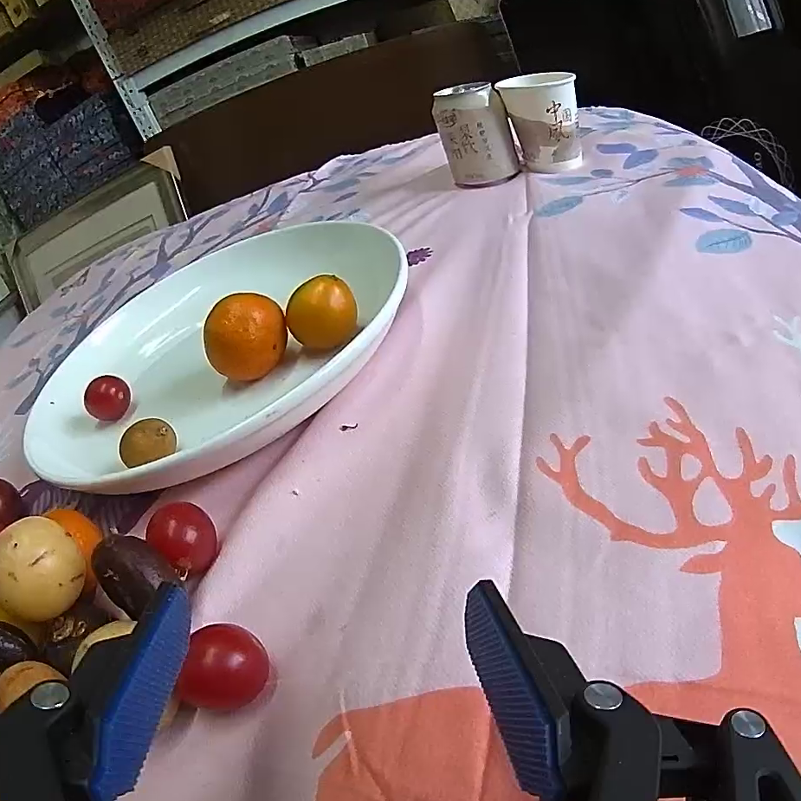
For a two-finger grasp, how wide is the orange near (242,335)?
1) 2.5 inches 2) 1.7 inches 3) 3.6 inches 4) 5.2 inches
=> 2)
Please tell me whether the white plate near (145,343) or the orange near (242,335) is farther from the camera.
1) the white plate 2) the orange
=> 1)
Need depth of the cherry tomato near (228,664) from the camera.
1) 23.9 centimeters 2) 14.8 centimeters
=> 2)
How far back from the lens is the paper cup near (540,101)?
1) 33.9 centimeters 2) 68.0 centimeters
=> 1)
